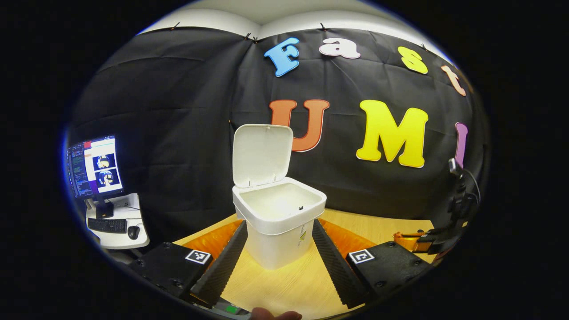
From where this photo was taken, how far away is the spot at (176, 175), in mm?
664mm
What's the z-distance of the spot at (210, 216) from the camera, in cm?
86cm
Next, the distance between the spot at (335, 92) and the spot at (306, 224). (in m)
0.63m
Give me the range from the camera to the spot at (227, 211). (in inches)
37in
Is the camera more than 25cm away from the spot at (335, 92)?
yep
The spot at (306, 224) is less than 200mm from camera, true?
nope
